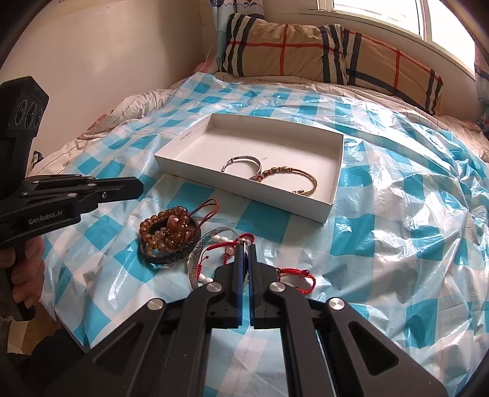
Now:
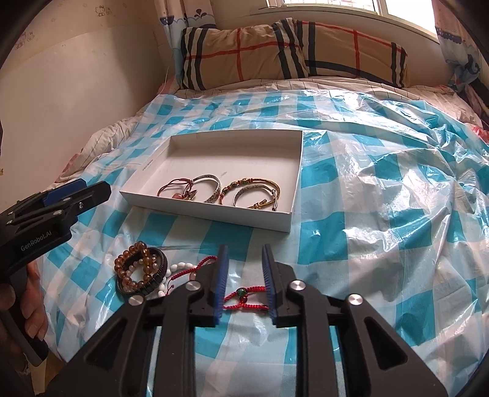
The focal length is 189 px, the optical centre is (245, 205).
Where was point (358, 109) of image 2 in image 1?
[390, 126]
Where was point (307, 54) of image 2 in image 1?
[350, 63]
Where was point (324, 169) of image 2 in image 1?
[359, 173]
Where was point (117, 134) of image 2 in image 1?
[150, 102]
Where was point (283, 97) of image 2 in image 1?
[322, 99]
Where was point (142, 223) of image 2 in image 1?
[173, 190]
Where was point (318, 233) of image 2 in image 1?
[350, 229]
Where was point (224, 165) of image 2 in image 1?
[264, 150]
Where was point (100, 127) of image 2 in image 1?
[133, 93]
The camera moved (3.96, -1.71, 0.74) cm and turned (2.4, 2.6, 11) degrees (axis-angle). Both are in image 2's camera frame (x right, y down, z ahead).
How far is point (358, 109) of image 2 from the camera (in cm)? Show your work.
Same point in image 1: (390, 126)
Lens distortion: too large to triangulate
Estimated depth ~ 44.2 cm
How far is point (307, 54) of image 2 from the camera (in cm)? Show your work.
Same point in image 1: (350, 63)
Lens distortion: too large to triangulate
Estimated depth ~ 63.6 cm
